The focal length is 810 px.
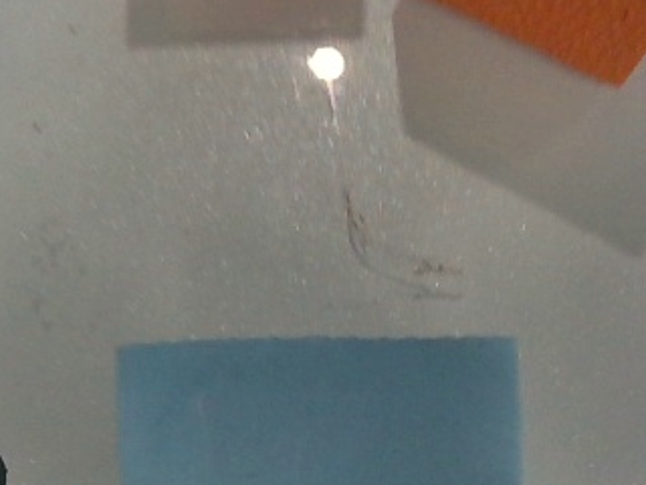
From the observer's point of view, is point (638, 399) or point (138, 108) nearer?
point (638, 399)

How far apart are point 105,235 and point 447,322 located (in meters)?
0.08

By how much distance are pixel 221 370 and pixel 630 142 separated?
12.2cm

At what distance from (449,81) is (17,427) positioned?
13.1 cm

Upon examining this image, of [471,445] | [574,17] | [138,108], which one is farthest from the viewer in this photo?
[138,108]

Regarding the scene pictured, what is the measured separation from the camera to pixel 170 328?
0.18 metres

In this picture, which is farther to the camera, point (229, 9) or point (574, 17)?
point (229, 9)

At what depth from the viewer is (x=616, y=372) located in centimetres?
18.1

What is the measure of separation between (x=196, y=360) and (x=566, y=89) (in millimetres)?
122

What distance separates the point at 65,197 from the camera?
0.640 ft

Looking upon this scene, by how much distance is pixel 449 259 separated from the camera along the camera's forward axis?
18.8 centimetres

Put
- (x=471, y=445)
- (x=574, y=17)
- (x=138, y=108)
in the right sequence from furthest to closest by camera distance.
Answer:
(x=138, y=108) → (x=574, y=17) → (x=471, y=445)

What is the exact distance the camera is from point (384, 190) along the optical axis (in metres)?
0.19

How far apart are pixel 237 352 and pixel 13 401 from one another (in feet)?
0.30

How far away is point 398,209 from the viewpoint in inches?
7.53

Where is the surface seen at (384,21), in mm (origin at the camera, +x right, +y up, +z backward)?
(15, 54, -203)

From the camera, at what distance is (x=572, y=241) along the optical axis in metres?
0.19

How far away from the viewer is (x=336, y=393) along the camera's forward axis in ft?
0.38

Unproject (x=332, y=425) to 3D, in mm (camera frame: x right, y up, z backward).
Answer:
(1, -26, -113)

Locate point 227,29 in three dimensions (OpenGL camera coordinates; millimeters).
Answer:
(-24, 53, -205)

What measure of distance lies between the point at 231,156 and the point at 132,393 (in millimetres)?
91

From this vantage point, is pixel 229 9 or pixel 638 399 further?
pixel 229 9

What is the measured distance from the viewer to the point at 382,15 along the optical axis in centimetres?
20.4
